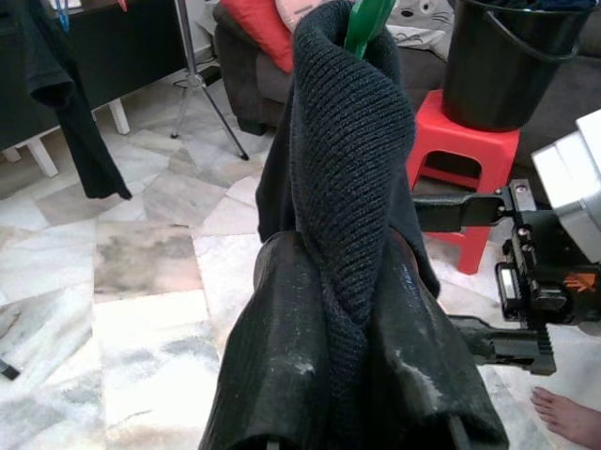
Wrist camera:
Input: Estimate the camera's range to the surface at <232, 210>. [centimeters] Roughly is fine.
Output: 129 centimeters
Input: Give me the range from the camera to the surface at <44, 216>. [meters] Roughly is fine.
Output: 1.24 meters
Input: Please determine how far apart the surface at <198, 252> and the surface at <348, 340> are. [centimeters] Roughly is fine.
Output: 114 centimeters
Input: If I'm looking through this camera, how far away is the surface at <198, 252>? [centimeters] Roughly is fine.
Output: 115 centimeters
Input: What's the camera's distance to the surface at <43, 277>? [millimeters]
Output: 1065 millimeters
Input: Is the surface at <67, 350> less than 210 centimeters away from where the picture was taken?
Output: yes
